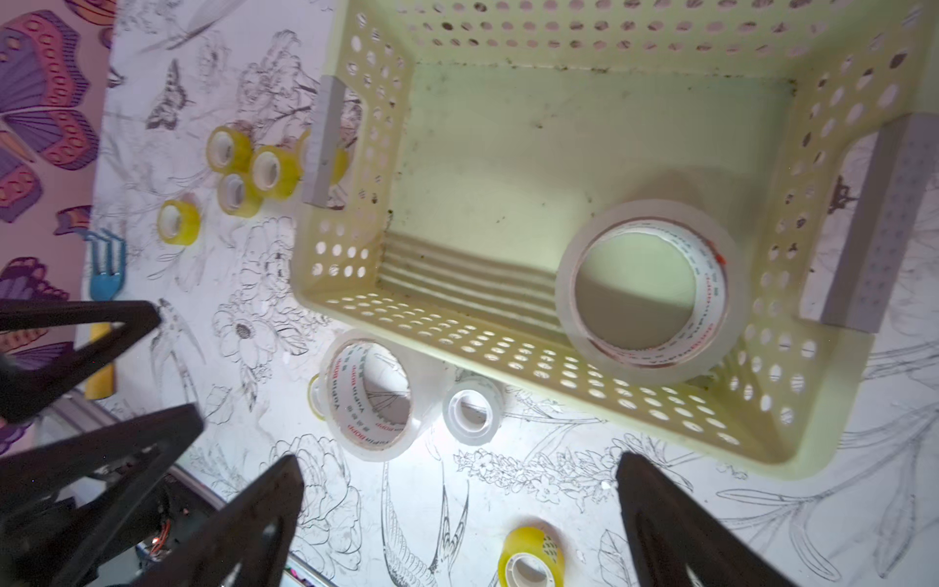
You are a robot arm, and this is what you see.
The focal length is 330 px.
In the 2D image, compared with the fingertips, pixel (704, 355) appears higher.
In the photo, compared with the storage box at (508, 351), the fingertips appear lower.
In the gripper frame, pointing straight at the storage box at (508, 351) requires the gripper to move down.
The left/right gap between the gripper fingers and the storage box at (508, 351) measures 2.9 cm to the right.
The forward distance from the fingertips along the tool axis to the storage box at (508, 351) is 11.3 cm.
